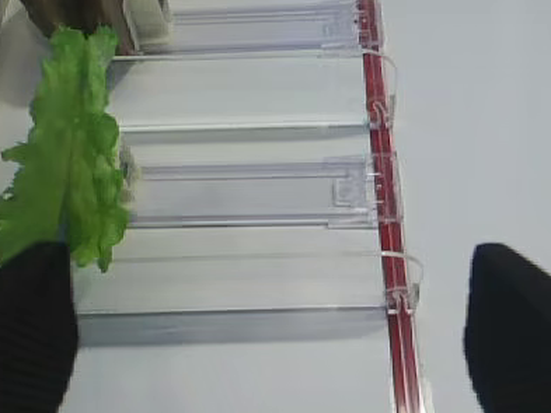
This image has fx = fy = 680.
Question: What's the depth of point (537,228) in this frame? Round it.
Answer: 13 inches

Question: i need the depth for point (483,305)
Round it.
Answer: 4 inches

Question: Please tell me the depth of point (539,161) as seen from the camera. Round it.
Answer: 14 inches

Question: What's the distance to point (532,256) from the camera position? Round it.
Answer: 13 inches

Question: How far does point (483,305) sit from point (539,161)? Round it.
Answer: 10 inches

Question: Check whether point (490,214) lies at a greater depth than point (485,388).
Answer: yep

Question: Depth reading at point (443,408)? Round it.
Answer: 12 inches

